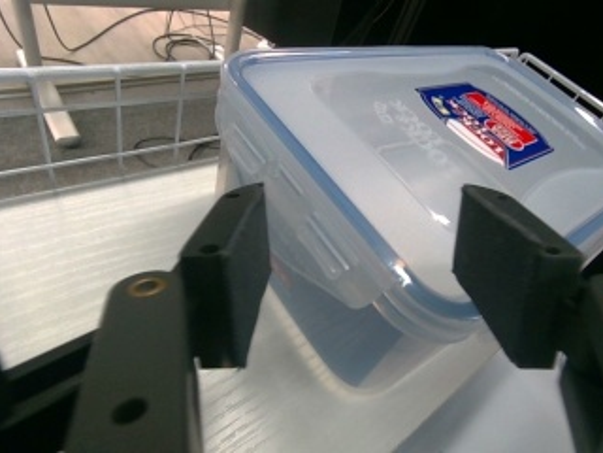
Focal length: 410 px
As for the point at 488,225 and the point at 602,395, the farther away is the point at 488,225.
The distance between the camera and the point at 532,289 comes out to 0.072 meters.
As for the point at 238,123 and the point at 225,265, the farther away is the point at 238,123.
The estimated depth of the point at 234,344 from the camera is 0.083 meters.
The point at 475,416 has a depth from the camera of 0.373 meters.
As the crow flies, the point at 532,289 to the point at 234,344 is 0.058 meters.
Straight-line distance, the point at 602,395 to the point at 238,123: 0.120 meters.
